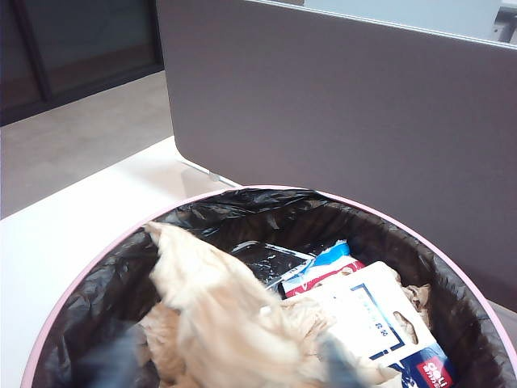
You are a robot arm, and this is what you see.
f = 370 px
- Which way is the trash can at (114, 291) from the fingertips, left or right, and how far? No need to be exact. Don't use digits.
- Three inches left
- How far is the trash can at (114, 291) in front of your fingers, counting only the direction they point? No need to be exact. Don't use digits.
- Four inches
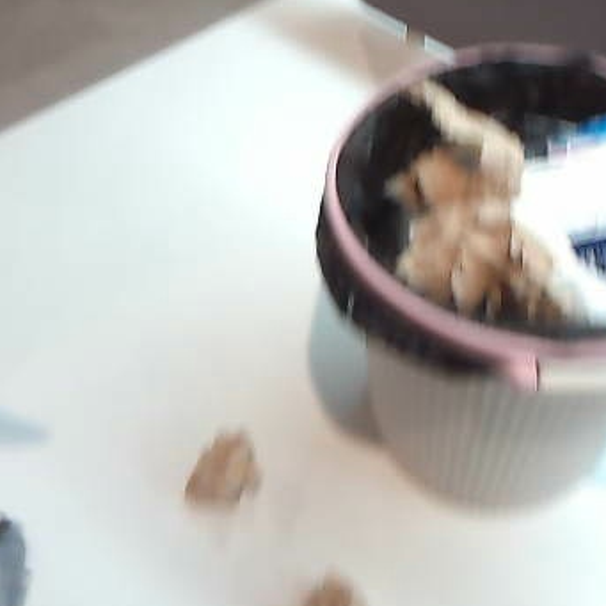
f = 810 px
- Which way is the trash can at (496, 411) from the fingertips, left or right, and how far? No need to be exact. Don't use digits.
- Two inches right
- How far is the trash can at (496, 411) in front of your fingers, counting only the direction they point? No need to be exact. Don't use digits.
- Eleven inches
